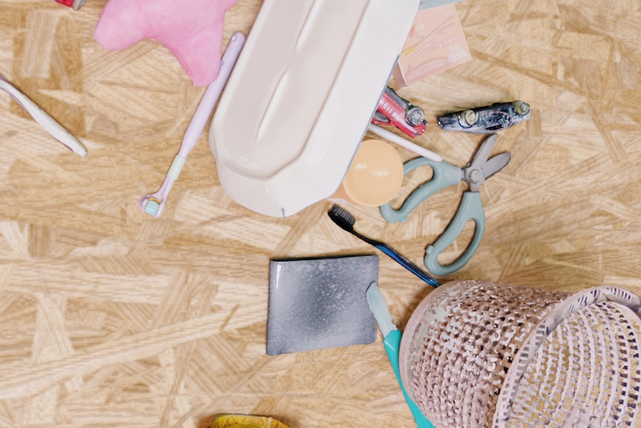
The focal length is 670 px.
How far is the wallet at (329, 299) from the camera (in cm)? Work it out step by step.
Endpoints: (266, 320), (376, 321)
Actual size: about 11.2 cm
Size in the image = sqrt((376 - 266)^2 + (321 - 320)^2) = 110 px
Distance from the camera = focal length * actual size / size in the image = 670 * 11.2 / 110 = 68.2 cm
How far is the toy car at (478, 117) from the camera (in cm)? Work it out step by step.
Endpoints: (440, 128), (530, 109)
Actual size: about 9.8 cm
Size in the image = sqrt((530 - 440)^2 + (128 - 109)^2) = 92 px
Distance from the camera = focal length * actual size / size in the image = 670 * 9.8 / 92 = 71.4 cm
